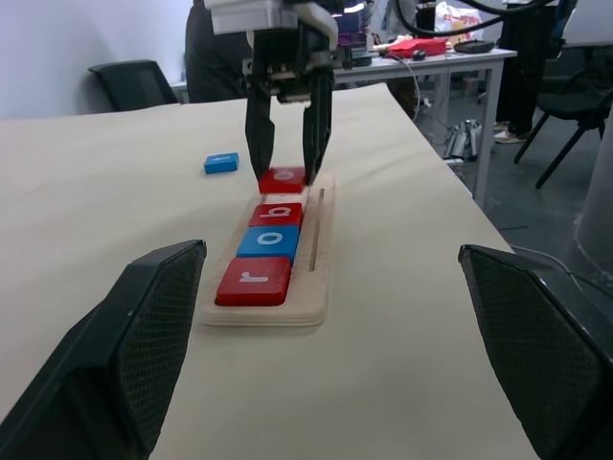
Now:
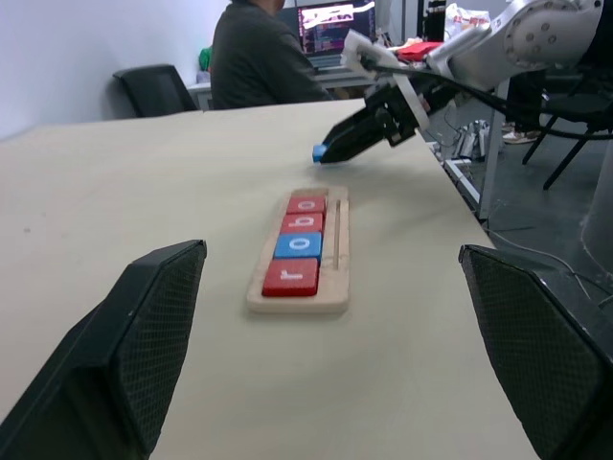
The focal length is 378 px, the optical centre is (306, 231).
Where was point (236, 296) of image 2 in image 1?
hidden
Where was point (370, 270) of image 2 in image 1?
[354, 271]
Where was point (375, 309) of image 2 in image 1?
[360, 319]
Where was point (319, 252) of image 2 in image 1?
[293, 249]
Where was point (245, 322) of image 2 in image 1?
[196, 336]
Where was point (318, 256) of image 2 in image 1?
[291, 254]
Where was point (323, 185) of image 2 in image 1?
hidden
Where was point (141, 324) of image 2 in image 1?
on the gripper
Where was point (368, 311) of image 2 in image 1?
[350, 323]
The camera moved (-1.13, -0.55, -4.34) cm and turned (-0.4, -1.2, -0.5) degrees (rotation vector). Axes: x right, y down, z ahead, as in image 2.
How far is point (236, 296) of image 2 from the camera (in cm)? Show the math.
Same point in image 1: hidden, so can't triangulate
Estimated depth ≈ 22.1 cm
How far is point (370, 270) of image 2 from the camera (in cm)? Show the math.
Same point in image 1: (354, 271)
Lens distortion: small
With the camera's turn undone = (354, 271) rotated by (0.4, 1.2, 0.5) degrees = (362, 269)
Parallax in x = 362 - 370 = -8 px, too small to triangulate
Estimated depth ≈ 22.9 cm
